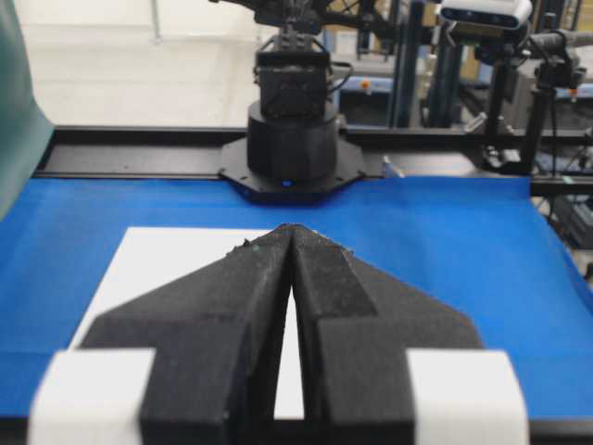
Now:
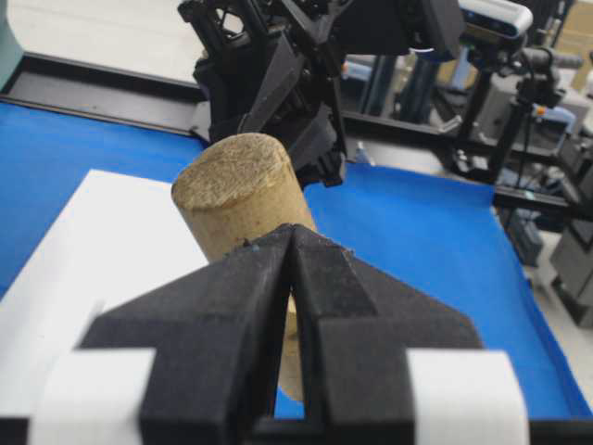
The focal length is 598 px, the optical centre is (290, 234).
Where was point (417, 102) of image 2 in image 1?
[444, 105]
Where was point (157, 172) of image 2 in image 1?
[191, 220]
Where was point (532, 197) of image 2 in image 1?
[570, 180]
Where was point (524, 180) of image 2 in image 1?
[563, 165]
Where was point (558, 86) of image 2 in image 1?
[577, 65]
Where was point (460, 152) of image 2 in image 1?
[490, 148]
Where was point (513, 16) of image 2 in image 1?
[512, 7]
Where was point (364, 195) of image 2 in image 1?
[397, 207]
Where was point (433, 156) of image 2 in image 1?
[463, 157]
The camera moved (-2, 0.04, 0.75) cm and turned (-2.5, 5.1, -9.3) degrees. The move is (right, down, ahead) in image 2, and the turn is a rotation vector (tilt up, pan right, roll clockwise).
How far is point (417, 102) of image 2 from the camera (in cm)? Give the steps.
Same point in image 1: (444, 105)
Lens distortion: small
Without the rotation = (444, 105) rotated by (2.5, -5.1, 9.3) degrees = (410, 103)
Shift in x = 410 - 417 = -7 px, too small to triangulate
Estimated depth: about 248.3 cm
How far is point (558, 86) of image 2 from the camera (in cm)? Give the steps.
Same point in image 1: (577, 65)
Lens distortion: small
Without the rotation = (577, 65) rotated by (2.5, -5.1, 9.3) degrees = (542, 87)
Shift in x = 542 - 558 = -16 px
Pixels from centre = 542 - 290 = 252 px
Depth = (focal length * move right - pixels from centre * move ahead) / shift = (598 * (-2) - 252 * 0.75) / (-16) = (-1196 - 189) / (-16) = -1385 / (-16) = 86.6 cm
